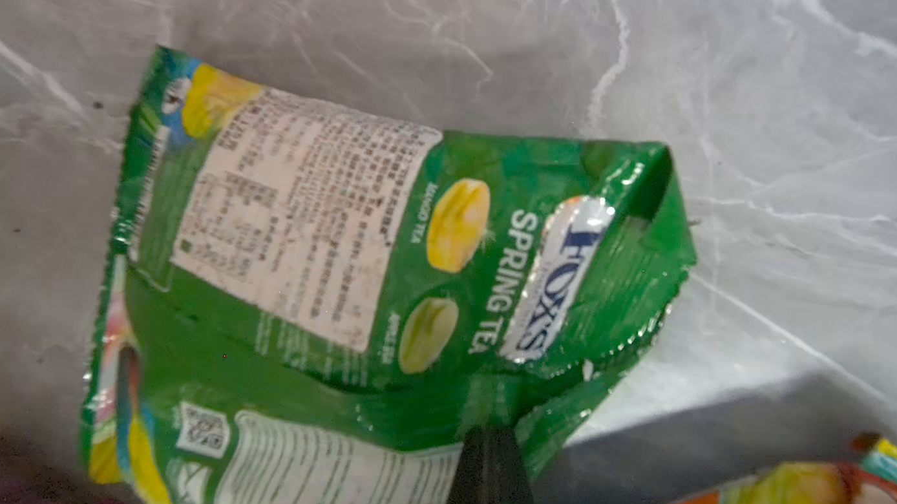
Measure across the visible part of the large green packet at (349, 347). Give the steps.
True span: about 13.4 cm
Endpoints: (101, 300), (603, 397)
Span in the image = sqrt((603 - 101)^2 + (397 - 300)^2) = 511 px
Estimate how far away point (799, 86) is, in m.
0.113
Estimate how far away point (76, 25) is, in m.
0.152
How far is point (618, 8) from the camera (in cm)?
12.0
